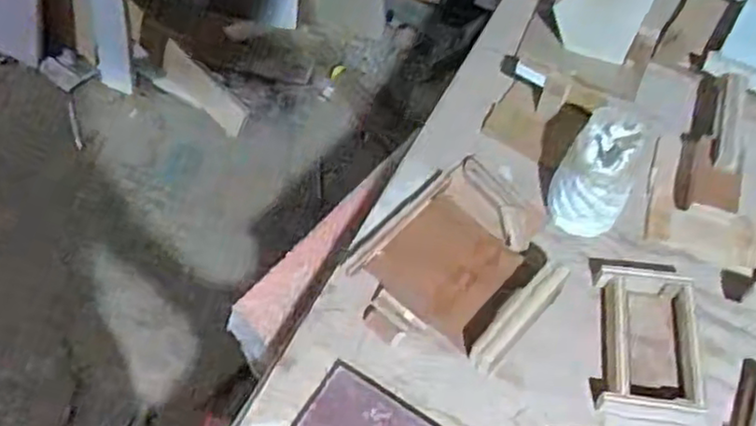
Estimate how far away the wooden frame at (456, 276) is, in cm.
59.4
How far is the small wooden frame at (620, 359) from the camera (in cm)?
57.0
